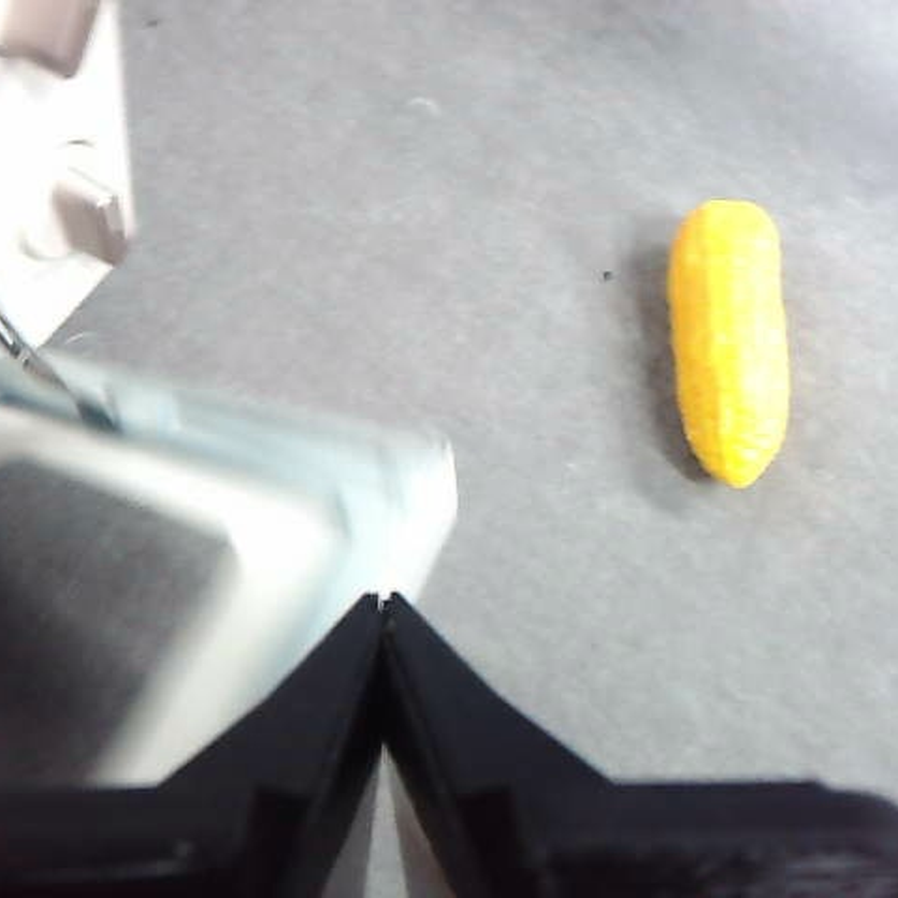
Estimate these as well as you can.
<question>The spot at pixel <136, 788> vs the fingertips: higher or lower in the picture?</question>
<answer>Lower</answer>
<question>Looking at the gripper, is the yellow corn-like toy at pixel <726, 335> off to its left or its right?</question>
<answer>Right</answer>
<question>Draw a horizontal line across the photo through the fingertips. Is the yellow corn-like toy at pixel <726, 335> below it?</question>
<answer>No</answer>
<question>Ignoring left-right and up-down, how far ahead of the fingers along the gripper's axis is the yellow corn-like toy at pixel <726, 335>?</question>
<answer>0.230 m</answer>
